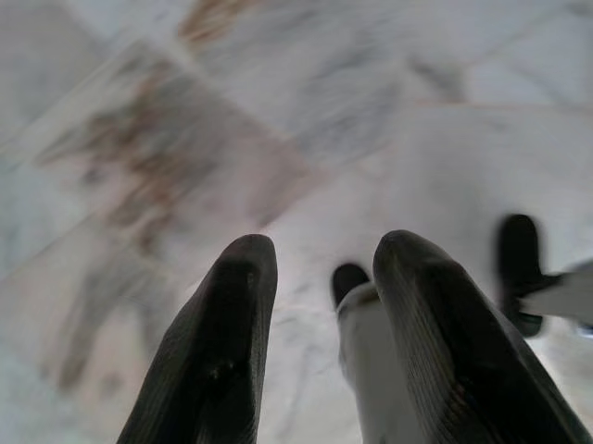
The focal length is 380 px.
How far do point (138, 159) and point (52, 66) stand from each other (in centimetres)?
32.9

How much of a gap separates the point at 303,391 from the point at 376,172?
15.89 inches

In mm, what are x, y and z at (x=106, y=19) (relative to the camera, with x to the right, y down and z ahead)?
(-414, -437, 792)

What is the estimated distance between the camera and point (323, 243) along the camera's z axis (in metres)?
0.658

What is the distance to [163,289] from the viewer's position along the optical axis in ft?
2.237

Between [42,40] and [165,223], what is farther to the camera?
[42,40]

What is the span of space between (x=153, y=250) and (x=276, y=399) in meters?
0.347

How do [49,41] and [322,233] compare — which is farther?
[49,41]

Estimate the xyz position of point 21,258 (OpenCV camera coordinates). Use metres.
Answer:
(-0.571, 0.068, 0.766)

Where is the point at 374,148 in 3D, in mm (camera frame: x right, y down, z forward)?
(127, -132, 650)

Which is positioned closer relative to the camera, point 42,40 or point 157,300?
point 157,300

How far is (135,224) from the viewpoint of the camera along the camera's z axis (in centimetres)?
70.0

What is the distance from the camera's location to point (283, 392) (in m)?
0.667

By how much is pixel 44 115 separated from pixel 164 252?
1.417 feet

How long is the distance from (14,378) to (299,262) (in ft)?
2.034

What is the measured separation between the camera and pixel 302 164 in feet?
2.184

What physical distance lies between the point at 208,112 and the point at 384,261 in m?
0.676

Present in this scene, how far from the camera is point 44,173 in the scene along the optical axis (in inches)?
30.63

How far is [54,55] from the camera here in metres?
0.810

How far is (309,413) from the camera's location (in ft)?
2.174

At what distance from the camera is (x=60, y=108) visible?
0.796 m
